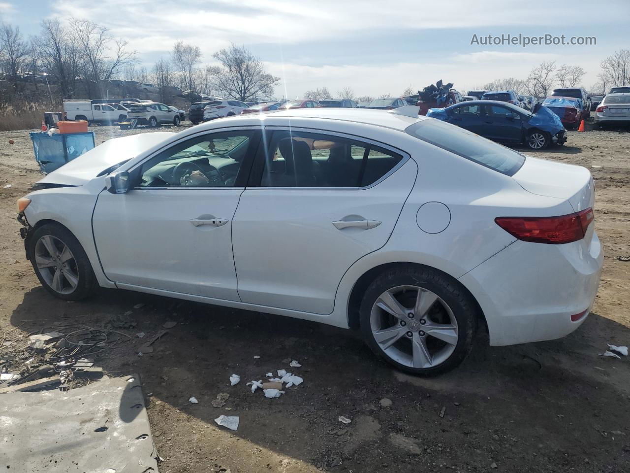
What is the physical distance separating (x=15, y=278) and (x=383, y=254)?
418 cm

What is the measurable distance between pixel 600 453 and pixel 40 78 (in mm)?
73649

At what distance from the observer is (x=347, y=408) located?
300 centimetres

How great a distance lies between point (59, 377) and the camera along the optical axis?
134 inches

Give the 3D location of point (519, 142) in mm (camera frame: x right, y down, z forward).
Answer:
(6562, -3032, 16156)

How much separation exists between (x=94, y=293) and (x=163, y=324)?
89 centimetres

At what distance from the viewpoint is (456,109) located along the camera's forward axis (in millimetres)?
17344

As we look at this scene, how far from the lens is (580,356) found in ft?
11.4

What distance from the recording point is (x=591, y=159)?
42.2 ft

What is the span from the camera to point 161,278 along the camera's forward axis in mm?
3902

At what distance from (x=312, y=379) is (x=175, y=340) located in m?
1.21

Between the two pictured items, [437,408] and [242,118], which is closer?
[437,408]

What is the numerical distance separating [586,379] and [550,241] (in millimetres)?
1083

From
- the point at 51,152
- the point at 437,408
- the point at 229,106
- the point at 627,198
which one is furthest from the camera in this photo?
the point at 229,106

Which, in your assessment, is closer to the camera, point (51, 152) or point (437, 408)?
point (437, 408)

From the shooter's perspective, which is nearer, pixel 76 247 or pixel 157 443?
pixel 157 443

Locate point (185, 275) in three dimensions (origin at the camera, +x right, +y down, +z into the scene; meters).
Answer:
(-0.97, 0.29, 3.78)

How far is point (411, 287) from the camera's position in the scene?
3064 millimetres

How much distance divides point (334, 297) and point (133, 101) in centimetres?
4663

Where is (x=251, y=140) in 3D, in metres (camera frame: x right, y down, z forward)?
(-0.45, -0.68, 3.58)

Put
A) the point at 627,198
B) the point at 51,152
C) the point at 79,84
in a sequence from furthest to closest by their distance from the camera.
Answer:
the point at 79,84 → the point at 51,152 → the point at 627,198

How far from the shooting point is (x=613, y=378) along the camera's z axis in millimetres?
3199

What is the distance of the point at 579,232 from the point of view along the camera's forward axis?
9.37 ft
